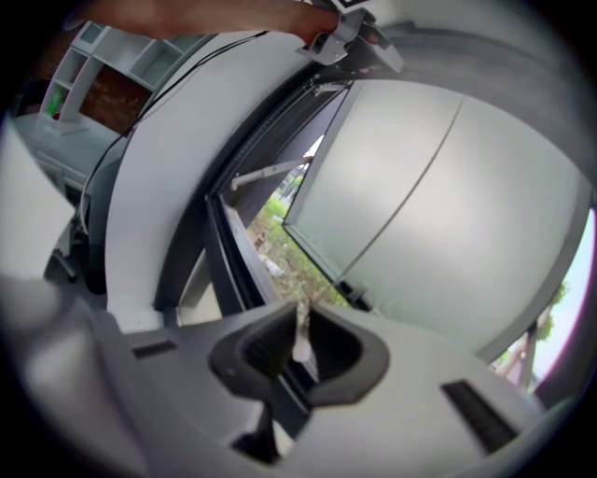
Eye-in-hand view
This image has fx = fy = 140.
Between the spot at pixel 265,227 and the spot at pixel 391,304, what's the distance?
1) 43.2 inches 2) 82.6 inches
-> 2
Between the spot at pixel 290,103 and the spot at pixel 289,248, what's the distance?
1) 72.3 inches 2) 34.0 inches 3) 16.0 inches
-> 1
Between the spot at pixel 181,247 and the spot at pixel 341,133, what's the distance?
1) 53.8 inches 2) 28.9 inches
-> 2
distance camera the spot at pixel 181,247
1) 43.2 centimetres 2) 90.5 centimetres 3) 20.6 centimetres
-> 1
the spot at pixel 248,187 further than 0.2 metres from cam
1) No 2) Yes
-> 2
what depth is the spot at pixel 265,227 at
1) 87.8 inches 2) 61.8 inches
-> 1
